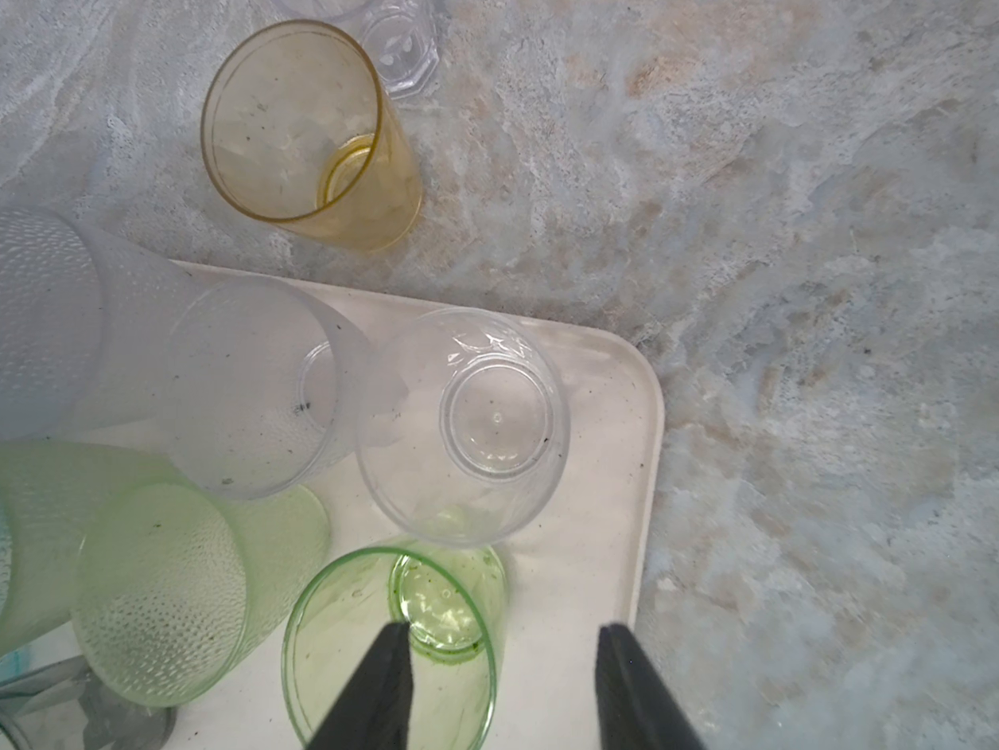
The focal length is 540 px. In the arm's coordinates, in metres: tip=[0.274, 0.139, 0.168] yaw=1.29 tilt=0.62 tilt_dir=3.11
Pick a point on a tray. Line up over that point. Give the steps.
Tray: at (573, 559)
Where the gripper would land: (558, 510)
Error right in the image: about 0.007 m
Error up in the image: about -0.021 m
Image right, in the arm's axes = (cos(yaw), sin(yaw)) = (cos(1.29), sin(1.29)) = (0.277, 0.961)
Image up, in the arm's axes = (-sin(yaw), cos(yaw)) = (-0.961, 0.277)
Move = error right * image right + error up * image up = 0.007 * (0.277, 0.961) + (-0.021) * (-0.961, 0.277) = (0.022, 0.001) m
Target = tip + move = (0.274, 0.139) + (0.022, 0.001) = (0.296, 0.140) m
Length of the move = sqrt(0.022^2 + 0.001^2) = 0.022 m
Lined up before the move (within 0.02 m)? 0.022 >= 0.02, so no
